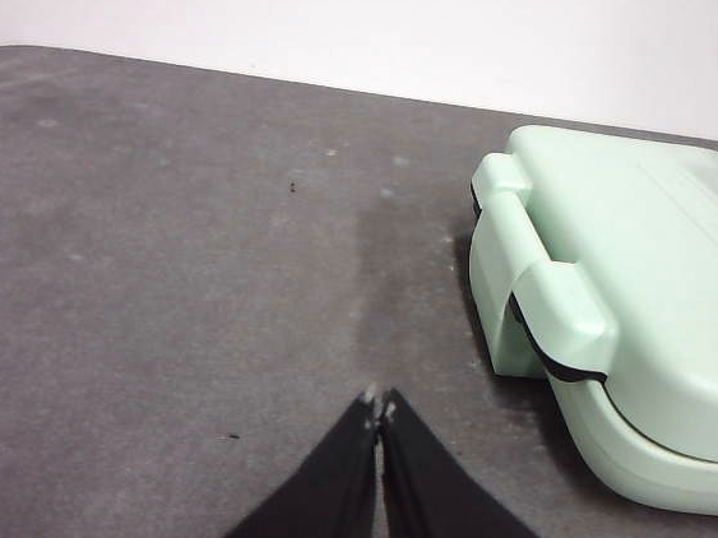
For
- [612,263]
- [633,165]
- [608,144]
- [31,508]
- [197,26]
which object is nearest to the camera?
[31,508]

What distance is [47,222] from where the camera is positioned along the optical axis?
368mm

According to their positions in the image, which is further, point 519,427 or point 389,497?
point 519,427

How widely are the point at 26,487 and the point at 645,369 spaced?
232 millimetres

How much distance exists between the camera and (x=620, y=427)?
211mm

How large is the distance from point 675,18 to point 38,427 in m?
0.73

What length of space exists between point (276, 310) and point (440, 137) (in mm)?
342

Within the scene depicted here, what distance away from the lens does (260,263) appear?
0.36 metres

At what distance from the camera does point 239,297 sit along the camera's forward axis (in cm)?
33.1

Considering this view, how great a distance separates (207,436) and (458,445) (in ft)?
0.37

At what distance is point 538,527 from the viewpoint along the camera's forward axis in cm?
23.6

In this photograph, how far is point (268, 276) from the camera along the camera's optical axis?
0.35 metres

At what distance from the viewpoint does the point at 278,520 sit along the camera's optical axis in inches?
2.97

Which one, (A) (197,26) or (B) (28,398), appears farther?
(A) (197,26)

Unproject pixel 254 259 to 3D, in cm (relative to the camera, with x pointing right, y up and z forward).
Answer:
(-6.5, 0.6, 36.5)

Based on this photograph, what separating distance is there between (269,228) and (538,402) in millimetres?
209

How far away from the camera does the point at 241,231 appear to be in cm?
39.0

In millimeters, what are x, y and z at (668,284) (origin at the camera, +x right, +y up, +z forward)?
(127, -7, 235)

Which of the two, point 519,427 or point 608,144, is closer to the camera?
point 519,427

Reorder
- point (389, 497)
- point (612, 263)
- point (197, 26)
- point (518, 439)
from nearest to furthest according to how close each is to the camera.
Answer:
point (389, 497)
point (612, 263)
point (518, 439)
point (197, 26)

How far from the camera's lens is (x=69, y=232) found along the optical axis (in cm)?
36.2

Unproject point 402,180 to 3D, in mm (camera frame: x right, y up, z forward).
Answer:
(37, 76, 497)

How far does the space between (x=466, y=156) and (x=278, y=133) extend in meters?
0.18
